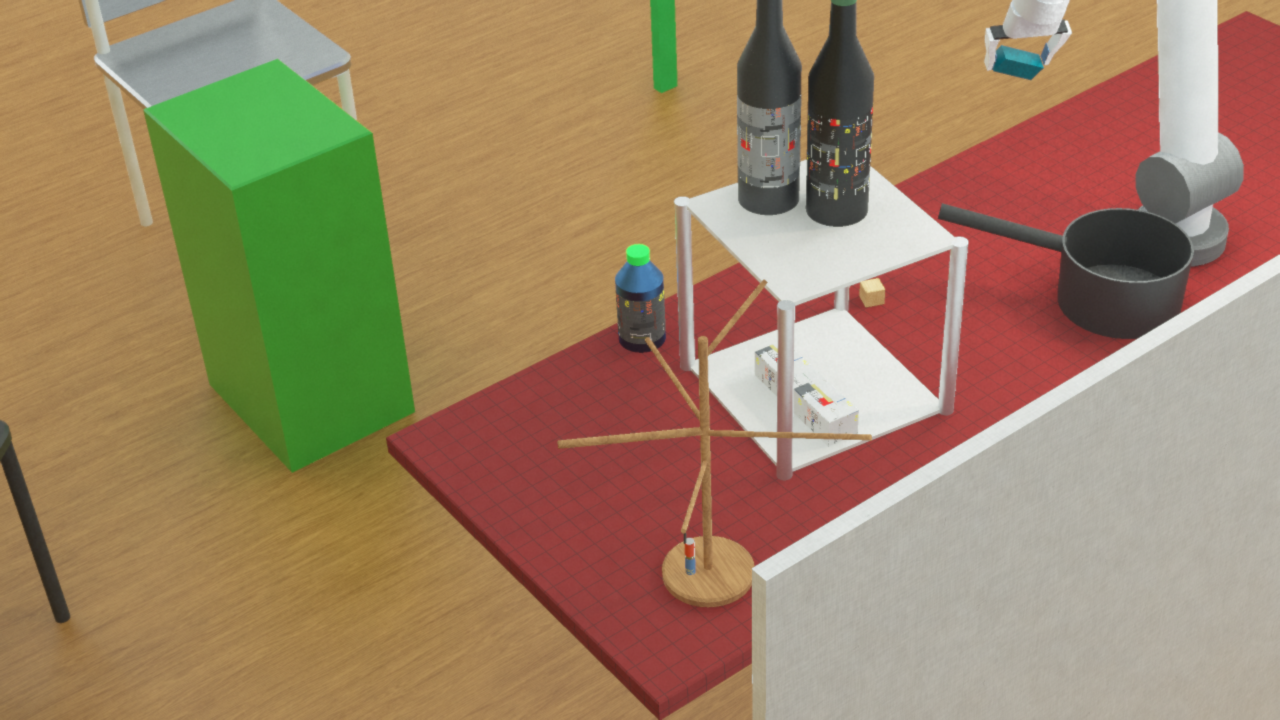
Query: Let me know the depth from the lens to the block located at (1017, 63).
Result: 2.74 metres
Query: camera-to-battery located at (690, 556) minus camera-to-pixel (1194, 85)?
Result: -0.57 metres
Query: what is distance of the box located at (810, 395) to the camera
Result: 2.33 metres
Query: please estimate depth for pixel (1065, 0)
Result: 2.60 metres
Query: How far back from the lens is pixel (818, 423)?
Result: 2.31 metres
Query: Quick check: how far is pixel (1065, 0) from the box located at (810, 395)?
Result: 0.72 metres
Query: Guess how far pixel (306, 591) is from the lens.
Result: 3.42 metres
